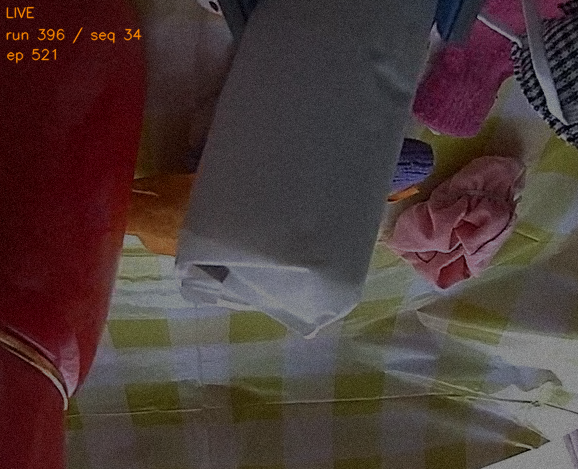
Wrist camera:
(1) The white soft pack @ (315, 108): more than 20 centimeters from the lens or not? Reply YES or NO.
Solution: NO.
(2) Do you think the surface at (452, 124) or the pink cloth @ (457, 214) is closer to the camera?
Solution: surface at (452, 124)
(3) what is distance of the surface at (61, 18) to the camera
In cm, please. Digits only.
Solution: 14.7
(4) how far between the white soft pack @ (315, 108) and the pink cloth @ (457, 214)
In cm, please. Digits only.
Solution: 24.0
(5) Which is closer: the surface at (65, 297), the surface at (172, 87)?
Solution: surface at (65, 297)
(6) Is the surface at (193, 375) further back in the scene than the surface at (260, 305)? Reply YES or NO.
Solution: YES.
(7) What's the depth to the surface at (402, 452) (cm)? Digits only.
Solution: 54.4
